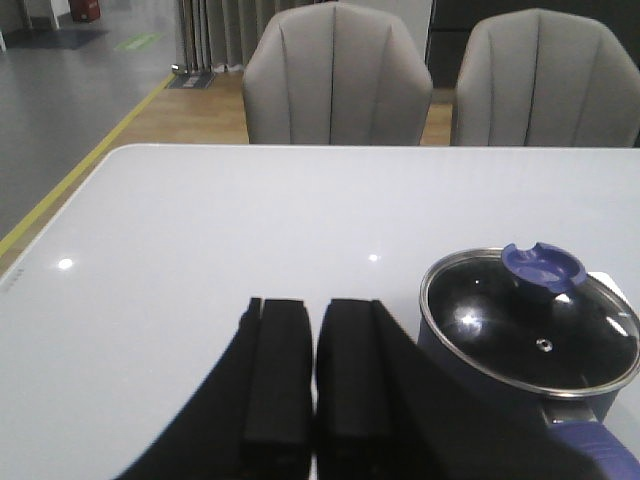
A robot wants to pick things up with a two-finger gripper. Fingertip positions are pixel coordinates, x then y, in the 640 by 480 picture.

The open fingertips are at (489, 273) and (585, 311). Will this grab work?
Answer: Yes

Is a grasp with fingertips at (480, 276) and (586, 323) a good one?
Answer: Yes

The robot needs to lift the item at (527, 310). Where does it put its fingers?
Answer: [[477, 283], [588, 319]]

